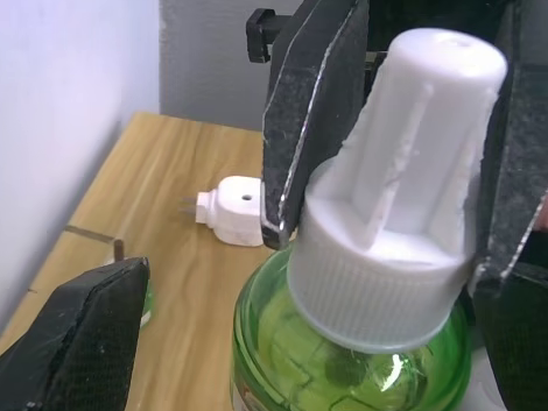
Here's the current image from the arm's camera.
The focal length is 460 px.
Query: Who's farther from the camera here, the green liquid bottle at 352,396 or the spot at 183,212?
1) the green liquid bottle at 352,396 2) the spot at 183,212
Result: 2)
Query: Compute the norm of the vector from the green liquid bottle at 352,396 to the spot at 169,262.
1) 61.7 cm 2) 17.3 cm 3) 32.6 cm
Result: 3)
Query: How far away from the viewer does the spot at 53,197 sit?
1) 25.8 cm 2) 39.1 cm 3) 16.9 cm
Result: 2)
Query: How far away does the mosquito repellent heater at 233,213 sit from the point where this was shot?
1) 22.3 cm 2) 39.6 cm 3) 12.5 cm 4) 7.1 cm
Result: 2)
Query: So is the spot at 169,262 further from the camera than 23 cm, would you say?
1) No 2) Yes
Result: 2)
